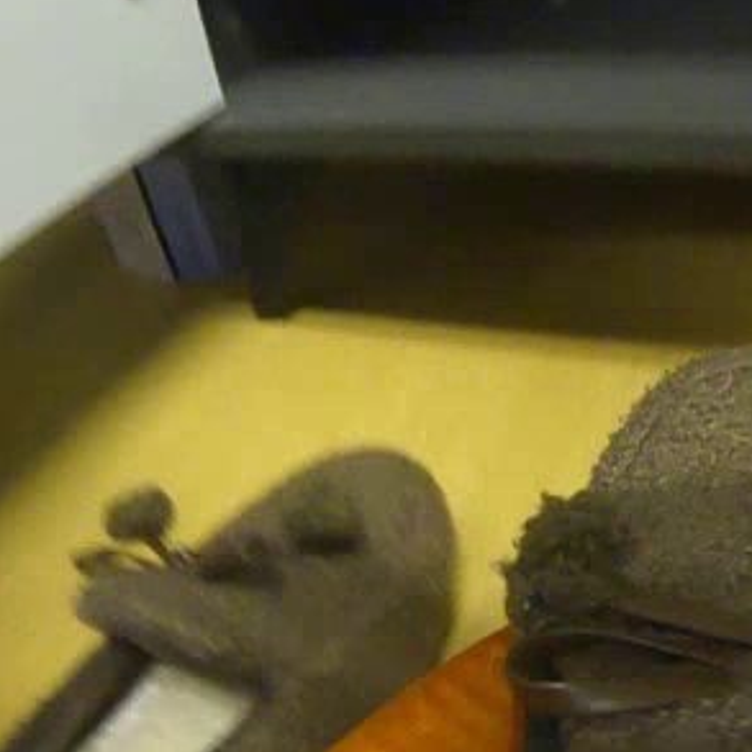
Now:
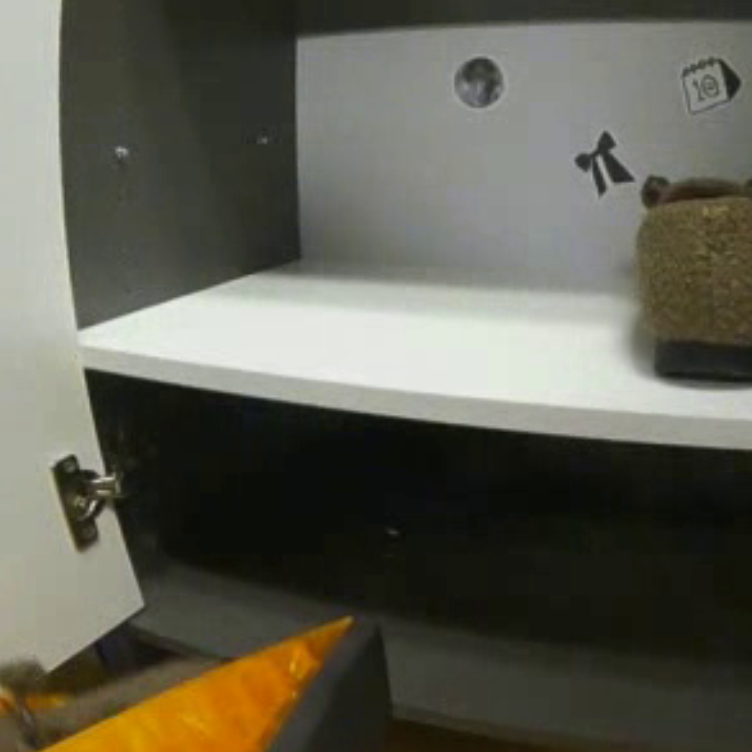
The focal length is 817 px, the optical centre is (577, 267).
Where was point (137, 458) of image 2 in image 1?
out of view
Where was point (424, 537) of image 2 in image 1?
[607, 15]
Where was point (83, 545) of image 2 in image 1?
out of view
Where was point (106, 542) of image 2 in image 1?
out of view
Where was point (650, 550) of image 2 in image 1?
out of view
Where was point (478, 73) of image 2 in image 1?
out of view
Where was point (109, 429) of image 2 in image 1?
out of view
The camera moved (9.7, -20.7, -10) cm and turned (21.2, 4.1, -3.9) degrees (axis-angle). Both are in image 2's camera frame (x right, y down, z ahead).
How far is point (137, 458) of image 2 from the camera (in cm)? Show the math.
Match in image 1: out of view, so can't triangulate
Estimated depth: about 43.8 cm
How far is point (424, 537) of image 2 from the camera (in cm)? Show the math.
Match in image 1: (607, 15)
Lens distortion: too large to triangulate
Estimated depth: about 53.8 cm
